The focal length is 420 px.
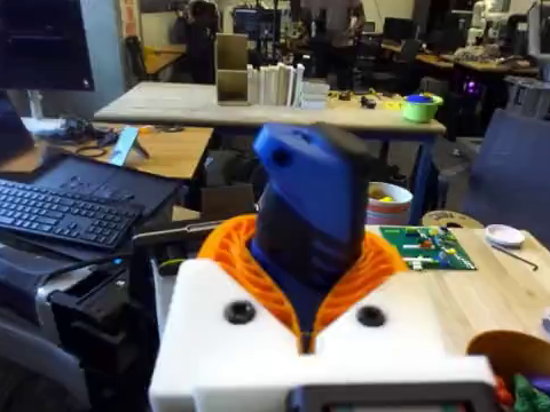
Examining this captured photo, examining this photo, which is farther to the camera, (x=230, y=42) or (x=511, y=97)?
(x=511, y=97)

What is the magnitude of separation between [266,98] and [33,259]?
2.09m

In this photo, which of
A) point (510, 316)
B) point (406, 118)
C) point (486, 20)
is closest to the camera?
point (510, 316)

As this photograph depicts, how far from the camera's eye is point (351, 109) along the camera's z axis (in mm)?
2395

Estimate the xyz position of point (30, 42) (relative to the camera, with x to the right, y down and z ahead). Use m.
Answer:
(-0.839, -0.563, 1.477)

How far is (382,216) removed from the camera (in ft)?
3.33

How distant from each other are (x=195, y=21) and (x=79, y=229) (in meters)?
4.08

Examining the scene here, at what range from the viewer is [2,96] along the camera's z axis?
147.8cm

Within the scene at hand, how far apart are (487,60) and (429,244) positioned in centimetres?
476.1

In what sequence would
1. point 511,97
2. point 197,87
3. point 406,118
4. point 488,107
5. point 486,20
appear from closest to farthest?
1. point 406,118
2. point 197,87
3. point 511,97
4. point 488,107
5. point 486,20

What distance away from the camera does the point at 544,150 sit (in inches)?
66.58

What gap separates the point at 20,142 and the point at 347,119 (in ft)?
4.80

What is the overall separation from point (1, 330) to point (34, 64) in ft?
4.45

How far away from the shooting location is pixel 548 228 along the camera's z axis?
1.57m

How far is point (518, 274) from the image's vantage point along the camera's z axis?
79.1cm

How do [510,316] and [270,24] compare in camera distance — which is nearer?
[510,316]

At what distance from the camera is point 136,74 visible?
3.42 metres

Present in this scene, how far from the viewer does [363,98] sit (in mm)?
2546

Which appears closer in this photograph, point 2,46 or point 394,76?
point 2,46

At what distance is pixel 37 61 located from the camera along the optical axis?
59.09 inches

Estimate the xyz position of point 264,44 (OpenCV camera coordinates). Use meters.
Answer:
(-0.108, -1.651, 4.255)

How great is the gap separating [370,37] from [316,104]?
3237 millimetres

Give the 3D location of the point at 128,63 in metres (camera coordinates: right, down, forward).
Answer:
(-1.115, -1.095, 3.258)
